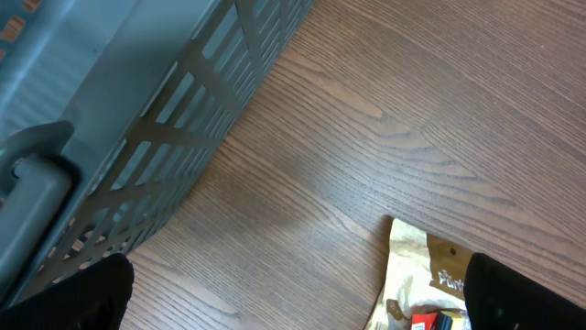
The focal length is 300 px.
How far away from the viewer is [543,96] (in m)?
0.34

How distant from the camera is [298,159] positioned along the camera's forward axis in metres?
0.34

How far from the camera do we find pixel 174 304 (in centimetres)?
34.5

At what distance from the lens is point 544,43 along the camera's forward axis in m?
0.35

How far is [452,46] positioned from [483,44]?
37 mm

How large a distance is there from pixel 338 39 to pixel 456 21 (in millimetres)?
141

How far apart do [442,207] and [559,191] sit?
5.47 inches

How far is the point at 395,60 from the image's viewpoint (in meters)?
0.35

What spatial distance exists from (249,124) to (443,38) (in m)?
0.25

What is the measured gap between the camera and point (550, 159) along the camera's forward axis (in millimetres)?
344

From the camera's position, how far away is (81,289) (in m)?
0.07

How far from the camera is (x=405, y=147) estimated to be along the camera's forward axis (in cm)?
34.5

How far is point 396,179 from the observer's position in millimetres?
344

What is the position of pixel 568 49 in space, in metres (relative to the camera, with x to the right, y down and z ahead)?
(0.321, -0.137, 0.346)

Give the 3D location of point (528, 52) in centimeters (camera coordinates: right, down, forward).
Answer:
(27.6, -13.3, 34.6)

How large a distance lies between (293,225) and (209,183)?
109 mm

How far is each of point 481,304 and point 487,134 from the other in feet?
1.05

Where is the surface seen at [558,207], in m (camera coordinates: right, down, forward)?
(0.308, 0.049, 0.343)
